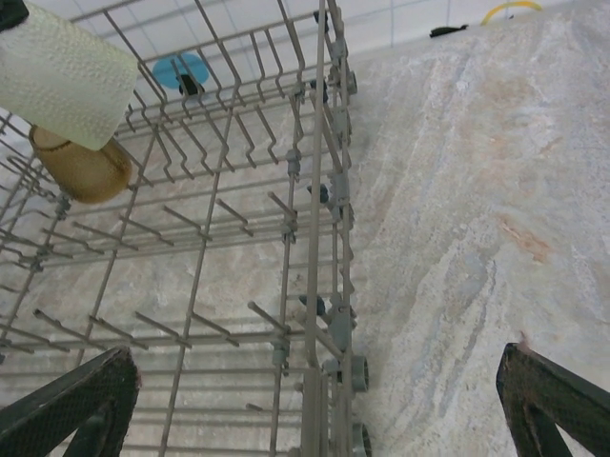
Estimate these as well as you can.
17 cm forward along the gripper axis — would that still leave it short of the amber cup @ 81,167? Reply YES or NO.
YES
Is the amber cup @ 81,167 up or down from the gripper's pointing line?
For pointing at the amber cup @ 81,167, the required vertical shift in the gripper's own frame is down.
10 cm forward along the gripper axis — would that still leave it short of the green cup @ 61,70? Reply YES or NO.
YES
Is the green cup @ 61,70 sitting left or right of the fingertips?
Looks like left.
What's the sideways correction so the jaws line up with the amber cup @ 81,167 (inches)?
8.9 in left to line up with the amber cup @ 81,167.
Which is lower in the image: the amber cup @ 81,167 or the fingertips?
In the image, the fingertips appear lower than the amber cup @ 81,167.
